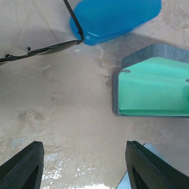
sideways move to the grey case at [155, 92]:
121 mm to the right
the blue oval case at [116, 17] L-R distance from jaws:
42 mm to the right
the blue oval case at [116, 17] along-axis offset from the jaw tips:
161 mm
